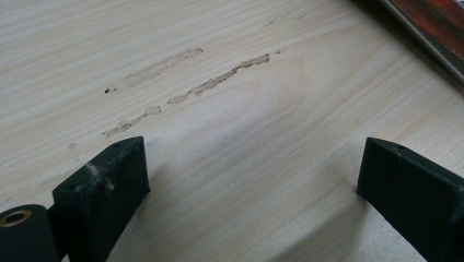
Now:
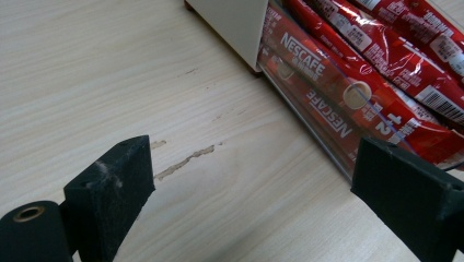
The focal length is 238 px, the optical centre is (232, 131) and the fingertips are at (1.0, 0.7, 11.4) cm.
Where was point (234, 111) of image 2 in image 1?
[292, 16]
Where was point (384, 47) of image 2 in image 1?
out of view
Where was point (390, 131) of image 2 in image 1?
out of view
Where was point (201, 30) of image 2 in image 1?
out of view
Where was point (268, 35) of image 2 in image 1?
out of view
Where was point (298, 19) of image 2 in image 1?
out of view
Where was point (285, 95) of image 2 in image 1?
out of view
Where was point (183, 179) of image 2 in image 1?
[230, 94]
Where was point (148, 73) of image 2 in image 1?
out of view
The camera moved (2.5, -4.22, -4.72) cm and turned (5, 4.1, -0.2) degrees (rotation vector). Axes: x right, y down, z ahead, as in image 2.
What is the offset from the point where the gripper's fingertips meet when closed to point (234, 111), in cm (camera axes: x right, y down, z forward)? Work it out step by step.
Same point in image 1: (292, 16)
Lens distortion: small
Corrected for the turn = (292, 16) rotated by (-5, -4.1, 0.2) degrees = (273, 42)
Parallax in y = 42 - 111 = -69 px
Pixels from centre = 42 - 131 = -89 px
Depth = (focal length * move down - pixels from centre * move ahead) / parallax = (238 * (-4.22) - (-89) * (-4.72)) / (-69) = (-1004.36 - 420.08) / (-69) = -1424.44 / (-69) = 20.6 cm
Right of the camera = (x - centre x) * depth / focal length = (234 - 232) * 20.6 / 238 = 0.2 cm
Down from the camera = (y - centre y) * depth / focal length = (111 - 131) * 20.6 / 238 = -1.7 cm
From the fingertips = (right, down, depth) - fingertips = (0.2, -1.7, 20.6) - (1.0, 0.7, 11.4) = (-0.8, -2.4, 9.2) cm
Between the fingers? no
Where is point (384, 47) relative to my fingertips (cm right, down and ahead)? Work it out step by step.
Same point in image 1: out of view, so can't triangulate
Depth by eye ≈ 15.2 cm
Right of the camera = (x - centre x) * depth / focal length = (384 - 232) * 15.2 / 238 = 9.7 cm
Down from the camera = (y - centre y) * depth / focal length = (47 - 131) * 15.2 / 238 = -5.4 cm
From the fingertips = (right, down, depth) - fingertips = (9.7, -5.4, 15.2) - (1.0, 0.7, 11.4) = (8.7, -6.1, 3.8) cm
Between the fingers? no
